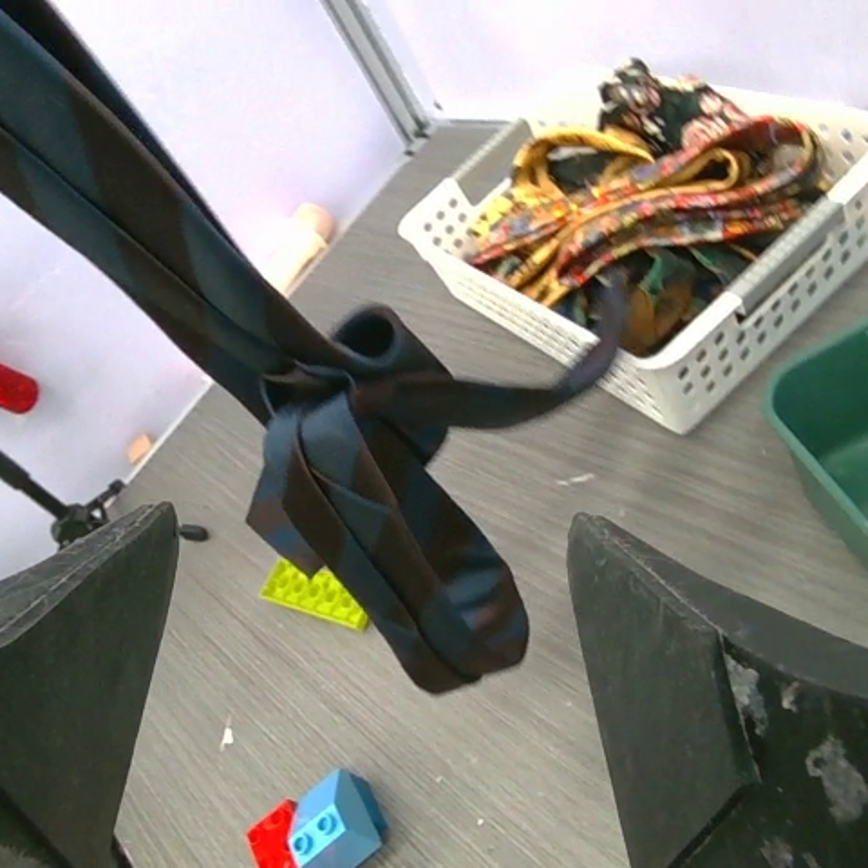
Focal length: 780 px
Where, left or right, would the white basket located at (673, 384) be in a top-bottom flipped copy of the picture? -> Right
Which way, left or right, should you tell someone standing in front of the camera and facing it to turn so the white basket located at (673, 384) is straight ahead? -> Left
